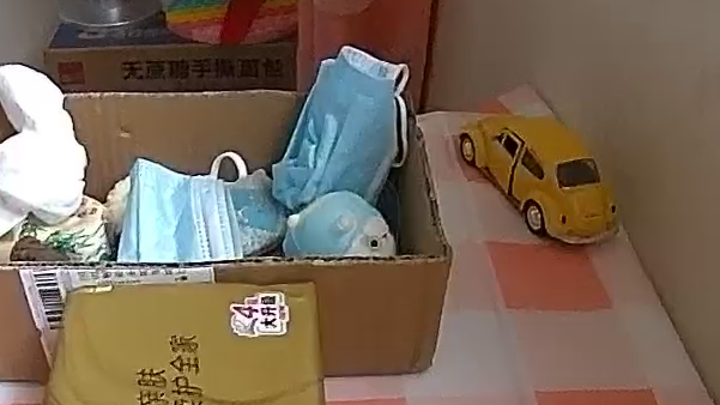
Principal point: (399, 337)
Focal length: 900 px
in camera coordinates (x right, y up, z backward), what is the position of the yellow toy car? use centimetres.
(9.8, 7.8, -45.9)

